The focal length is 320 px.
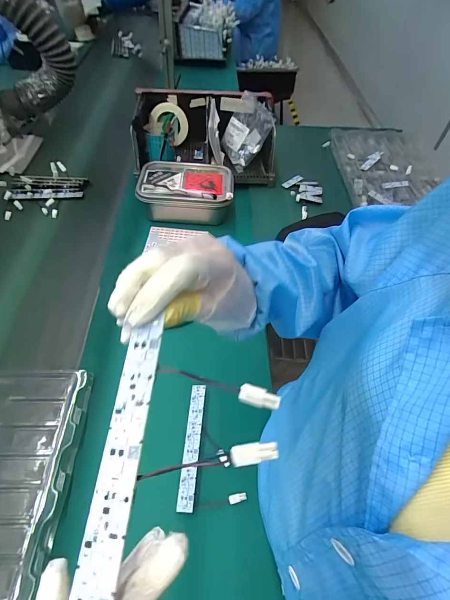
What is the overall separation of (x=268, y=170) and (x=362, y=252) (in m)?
0.675

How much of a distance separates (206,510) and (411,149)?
1249mm

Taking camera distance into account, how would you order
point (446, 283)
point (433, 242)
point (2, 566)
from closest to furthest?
point (446, 283), point (433, 242), point (2, 566)

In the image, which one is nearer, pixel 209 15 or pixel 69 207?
pixel 69 207

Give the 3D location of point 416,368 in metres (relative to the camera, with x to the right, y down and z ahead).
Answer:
(0.116, 0.041, 0.194)

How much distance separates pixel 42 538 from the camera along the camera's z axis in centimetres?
43.4

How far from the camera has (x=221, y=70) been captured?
148.0cm

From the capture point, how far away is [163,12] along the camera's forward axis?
4.436 feet

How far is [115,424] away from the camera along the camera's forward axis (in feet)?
0.620

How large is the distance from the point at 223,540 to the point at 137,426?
37.6 centimetres

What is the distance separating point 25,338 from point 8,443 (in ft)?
1.341

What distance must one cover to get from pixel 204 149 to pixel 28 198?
0.529 metres

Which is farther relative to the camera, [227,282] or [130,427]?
[227,282]

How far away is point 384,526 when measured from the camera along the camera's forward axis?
185 millimetres

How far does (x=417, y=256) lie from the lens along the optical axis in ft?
0.856

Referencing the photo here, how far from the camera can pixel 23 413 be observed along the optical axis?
533mm

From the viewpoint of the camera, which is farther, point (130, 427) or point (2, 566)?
point (2, 566)

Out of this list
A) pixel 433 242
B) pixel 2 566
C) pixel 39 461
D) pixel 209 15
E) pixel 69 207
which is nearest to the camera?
pixel 433 242

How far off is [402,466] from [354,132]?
4.028ft

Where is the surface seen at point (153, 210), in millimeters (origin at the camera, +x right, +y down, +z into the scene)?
(-180, -227, 810)

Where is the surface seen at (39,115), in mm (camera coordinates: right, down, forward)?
(-543, -538, 937)

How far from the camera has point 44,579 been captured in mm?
157

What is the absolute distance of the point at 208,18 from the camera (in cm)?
149.6
